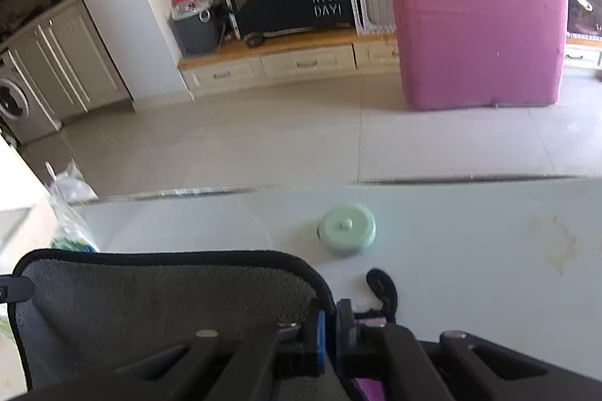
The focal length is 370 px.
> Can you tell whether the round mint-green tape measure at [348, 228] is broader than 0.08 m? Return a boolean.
False
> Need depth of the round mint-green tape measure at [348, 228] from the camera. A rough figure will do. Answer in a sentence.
In this image, the depth of the round mint-green tape measure at [348, 228] is roughly 13 in.
